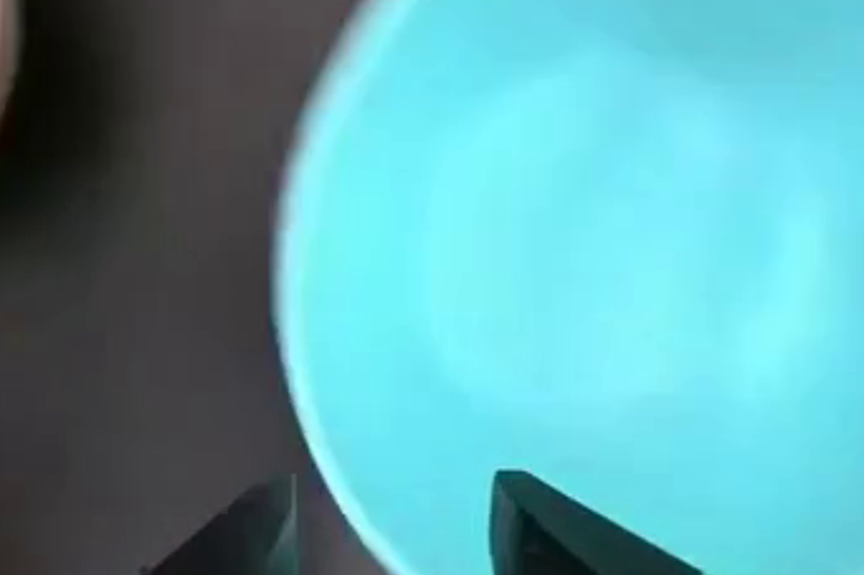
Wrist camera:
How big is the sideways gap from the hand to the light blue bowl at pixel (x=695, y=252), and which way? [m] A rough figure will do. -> 0.09 meters to the right, more or less.
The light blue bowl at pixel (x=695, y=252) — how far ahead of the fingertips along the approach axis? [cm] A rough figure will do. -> About 12 centimeters, forward only.
